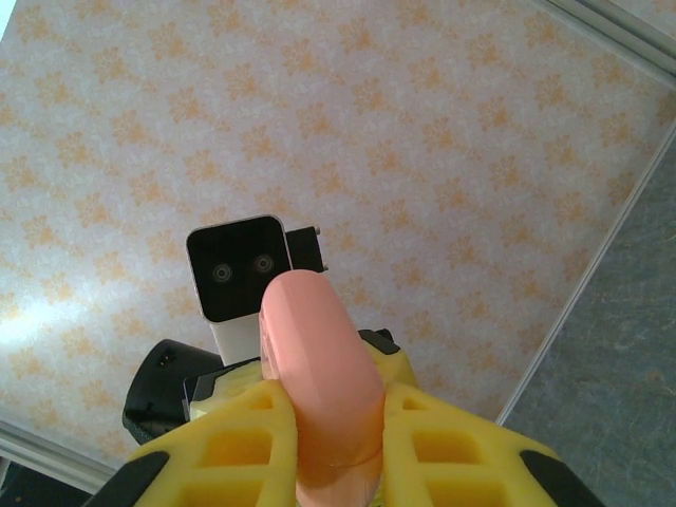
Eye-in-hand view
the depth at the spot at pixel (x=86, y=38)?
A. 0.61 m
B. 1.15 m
A.
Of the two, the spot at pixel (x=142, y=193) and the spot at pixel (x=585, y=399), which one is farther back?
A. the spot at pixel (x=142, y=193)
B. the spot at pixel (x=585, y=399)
A.
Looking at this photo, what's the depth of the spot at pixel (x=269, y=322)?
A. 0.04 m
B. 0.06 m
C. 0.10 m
C.
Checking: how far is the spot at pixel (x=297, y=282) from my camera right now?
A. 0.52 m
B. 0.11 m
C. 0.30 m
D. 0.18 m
B.
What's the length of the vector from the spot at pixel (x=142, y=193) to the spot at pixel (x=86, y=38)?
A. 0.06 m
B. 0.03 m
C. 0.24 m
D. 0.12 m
C.
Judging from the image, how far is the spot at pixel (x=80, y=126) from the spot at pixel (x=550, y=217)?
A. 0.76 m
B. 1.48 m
A.
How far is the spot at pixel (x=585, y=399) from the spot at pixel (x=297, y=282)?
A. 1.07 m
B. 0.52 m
B.
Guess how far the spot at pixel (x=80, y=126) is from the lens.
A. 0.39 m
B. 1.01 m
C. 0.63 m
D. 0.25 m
C.
